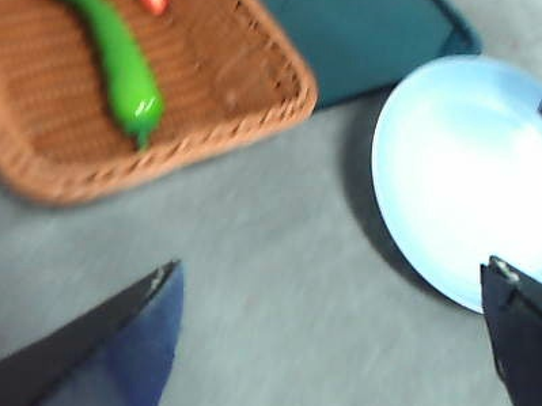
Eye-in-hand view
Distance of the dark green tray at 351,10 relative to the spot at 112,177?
31.0 centimetres.

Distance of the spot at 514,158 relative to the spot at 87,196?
35.9 centimetres.

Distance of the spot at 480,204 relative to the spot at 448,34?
18.9 centimetres.

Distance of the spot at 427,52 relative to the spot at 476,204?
15.8 centimetres.

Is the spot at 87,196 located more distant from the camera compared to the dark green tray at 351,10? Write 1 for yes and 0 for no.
0

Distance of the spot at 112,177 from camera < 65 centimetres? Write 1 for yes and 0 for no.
1

